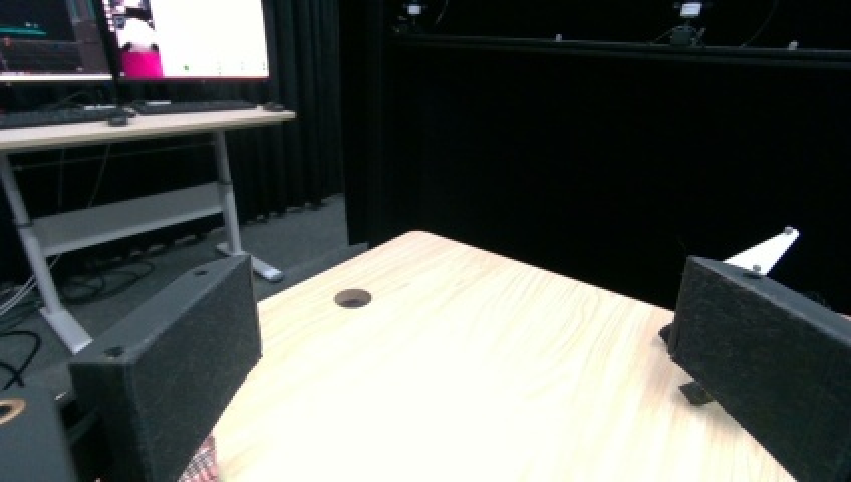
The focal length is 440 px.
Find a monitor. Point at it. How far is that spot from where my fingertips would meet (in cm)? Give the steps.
Where the fingertips would meet: at (462, 270), depth ≈ 11.4 cm
Monitor: at (189, 39), depth ≈ 177.1 cm
Ahead = object depth − fingertip depth = 177.1 − 11.4 = 165.7 cm
Right of the fingertips ≈ -97.7 cm
Down from the fingertips ≈ -83.6 cm
Total distance = √(ahead² + right² + down²) = √(165.7² + (-97.7)² + (-83.6)²) = 209.7 cm
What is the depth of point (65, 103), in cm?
159.1
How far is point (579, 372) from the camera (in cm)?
46.9
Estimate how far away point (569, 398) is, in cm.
43.3
